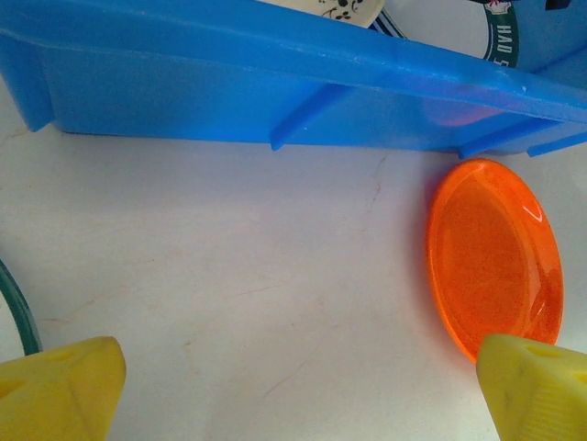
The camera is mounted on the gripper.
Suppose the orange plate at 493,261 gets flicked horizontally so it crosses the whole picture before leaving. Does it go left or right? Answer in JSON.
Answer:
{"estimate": "left"}
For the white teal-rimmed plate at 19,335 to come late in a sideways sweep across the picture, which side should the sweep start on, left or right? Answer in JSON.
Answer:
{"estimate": "right"}
